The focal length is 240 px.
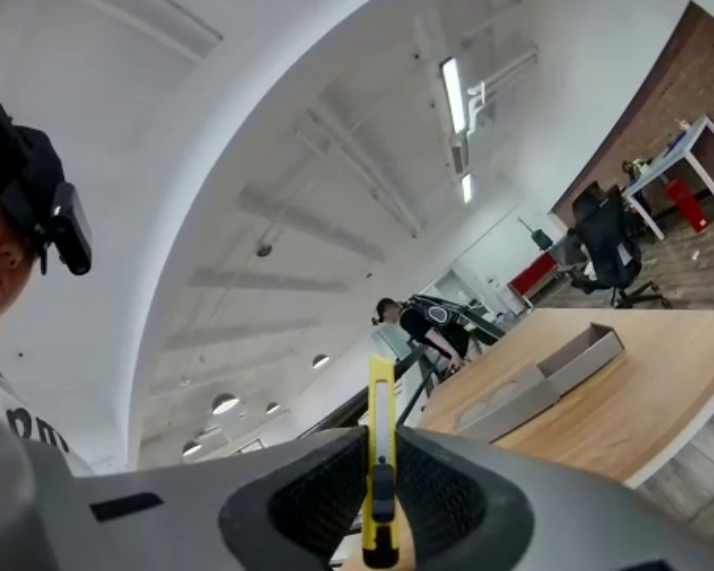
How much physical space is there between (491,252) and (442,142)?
7.571 feet

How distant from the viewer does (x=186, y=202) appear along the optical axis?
1.323m

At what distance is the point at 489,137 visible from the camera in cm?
327.3

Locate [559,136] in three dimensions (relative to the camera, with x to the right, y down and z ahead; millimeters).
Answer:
(2674, -2148, 2351)

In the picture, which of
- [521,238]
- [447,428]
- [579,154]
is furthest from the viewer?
[521,238]

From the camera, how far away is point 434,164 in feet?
11.754

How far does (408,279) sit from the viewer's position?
481.8 cm

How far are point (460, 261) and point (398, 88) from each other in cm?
328.0

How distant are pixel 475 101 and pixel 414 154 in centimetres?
110.3

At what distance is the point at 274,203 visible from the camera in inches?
105.44

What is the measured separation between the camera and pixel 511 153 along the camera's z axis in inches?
135.66

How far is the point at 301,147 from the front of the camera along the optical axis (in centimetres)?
233.9

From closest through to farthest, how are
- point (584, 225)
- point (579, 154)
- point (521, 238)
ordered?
point (584, 225), point (579, 154), point (521, 238)

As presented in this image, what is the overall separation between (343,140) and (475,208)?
324.7cm

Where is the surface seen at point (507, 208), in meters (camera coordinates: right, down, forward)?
(2.993, -1.634, 4.216)

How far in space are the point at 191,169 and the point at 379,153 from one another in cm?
226.7

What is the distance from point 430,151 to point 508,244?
7.923 feet

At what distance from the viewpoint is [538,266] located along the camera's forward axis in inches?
147.61

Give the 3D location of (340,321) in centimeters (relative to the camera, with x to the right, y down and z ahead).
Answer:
(-36.8, 78.5, 516.4)

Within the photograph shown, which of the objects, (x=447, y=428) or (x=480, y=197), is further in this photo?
(x=480, y=197)

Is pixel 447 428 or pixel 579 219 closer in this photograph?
pixel 447 428

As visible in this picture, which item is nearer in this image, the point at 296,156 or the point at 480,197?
the point at 296,156

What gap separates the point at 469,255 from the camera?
175.72 inches
